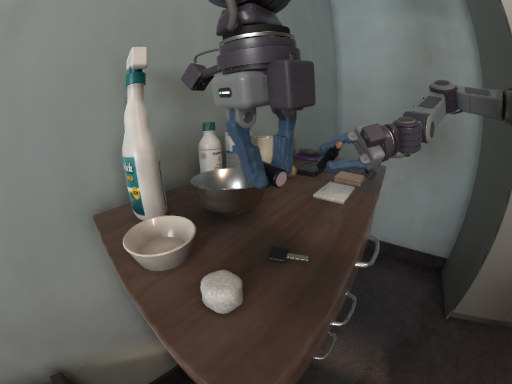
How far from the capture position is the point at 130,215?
0.29 m

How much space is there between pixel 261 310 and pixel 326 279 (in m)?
0.07

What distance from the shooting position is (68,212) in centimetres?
24.9

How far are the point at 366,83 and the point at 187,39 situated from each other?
1.19 m

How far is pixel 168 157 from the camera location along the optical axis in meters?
0.41

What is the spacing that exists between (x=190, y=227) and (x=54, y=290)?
0.37 metres

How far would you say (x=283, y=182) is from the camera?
0.19m

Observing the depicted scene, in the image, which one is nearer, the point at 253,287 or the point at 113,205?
the point at 253,287

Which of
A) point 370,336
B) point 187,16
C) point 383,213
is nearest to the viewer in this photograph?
point 187,16

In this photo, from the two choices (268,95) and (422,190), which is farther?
(422,190)

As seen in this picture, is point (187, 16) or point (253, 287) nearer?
point (253, 287)

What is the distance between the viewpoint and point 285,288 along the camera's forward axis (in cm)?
15.9

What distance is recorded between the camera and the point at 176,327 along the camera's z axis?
4.58 inches

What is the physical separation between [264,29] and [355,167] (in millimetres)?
268

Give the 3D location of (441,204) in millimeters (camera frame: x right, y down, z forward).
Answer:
(1236, 83, 926)

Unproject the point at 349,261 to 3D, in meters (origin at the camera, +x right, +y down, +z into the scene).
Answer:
(0.098, 0.073, 0.186)

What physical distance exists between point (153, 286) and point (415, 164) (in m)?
1.44

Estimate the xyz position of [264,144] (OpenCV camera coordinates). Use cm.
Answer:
(2.2, -12.4, 51.4)

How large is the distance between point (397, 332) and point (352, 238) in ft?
3.28

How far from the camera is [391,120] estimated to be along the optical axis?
1029mm

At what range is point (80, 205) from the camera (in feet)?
0.88

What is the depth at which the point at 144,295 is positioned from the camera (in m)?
0.14

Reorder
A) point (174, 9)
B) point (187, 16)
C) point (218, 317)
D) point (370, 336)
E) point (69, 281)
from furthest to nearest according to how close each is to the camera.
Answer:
point (370, 336) > point (187, 16) > point (174, 9) > point (69, 281) > point (218, 317)
